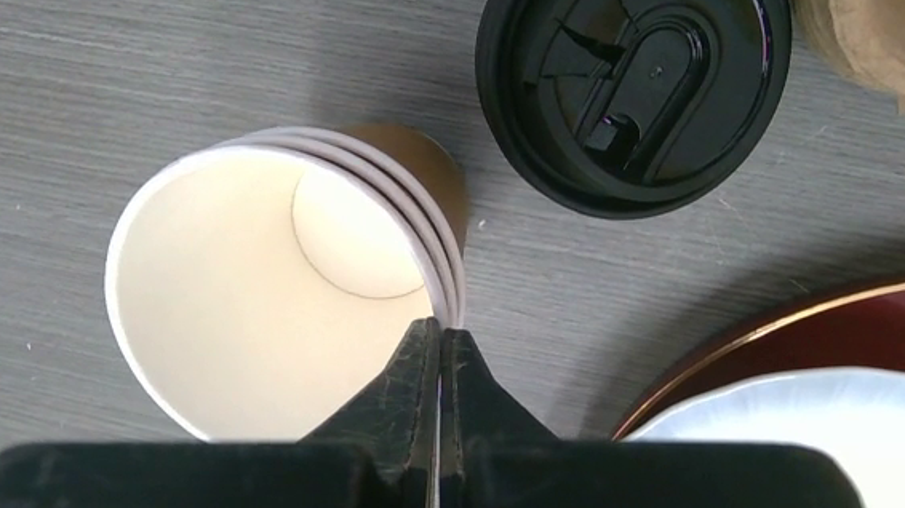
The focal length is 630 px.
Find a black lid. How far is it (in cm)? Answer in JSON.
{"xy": [635, 31], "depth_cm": 16.3}
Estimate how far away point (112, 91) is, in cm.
26.3
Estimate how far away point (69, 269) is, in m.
0.301
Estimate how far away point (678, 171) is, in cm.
17.7
